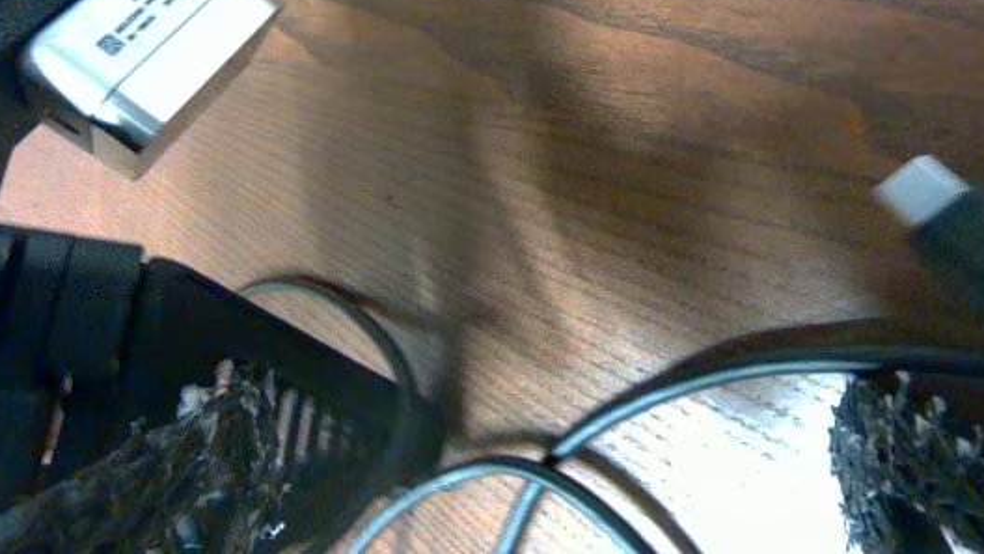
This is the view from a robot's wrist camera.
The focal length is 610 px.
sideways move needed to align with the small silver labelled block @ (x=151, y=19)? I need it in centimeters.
7.5 left
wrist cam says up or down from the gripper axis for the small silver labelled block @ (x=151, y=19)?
up
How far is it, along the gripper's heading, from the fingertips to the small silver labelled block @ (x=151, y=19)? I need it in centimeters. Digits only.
4.7
